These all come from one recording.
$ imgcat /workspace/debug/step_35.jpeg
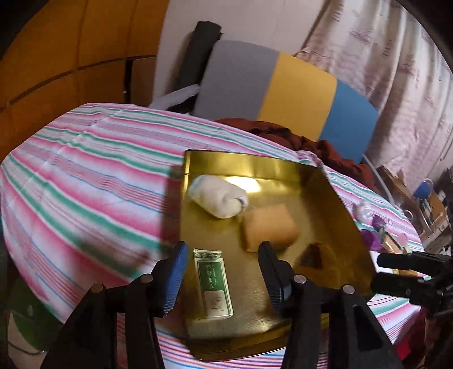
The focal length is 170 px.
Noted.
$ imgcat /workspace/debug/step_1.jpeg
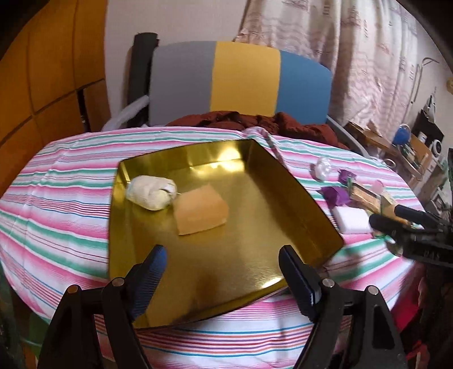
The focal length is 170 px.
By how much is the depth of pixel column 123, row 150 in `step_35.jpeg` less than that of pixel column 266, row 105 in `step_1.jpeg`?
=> 573 millimetres
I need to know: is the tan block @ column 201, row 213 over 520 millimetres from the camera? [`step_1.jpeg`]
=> No
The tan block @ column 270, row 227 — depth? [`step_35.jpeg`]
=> Around 216 millimetres
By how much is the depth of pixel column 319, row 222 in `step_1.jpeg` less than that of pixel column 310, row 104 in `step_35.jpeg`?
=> 561 millimetres
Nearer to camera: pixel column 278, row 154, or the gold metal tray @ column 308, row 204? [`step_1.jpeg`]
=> The gold metal tray @ column 308, row 204
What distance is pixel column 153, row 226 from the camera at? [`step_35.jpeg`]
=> Around 219 millimetres
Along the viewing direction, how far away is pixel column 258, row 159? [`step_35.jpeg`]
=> Around 303 millimetres
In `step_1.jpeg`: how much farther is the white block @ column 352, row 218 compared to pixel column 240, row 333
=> Around 116 millimetres
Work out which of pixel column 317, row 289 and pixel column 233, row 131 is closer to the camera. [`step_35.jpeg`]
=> Pixel column 317, row 289
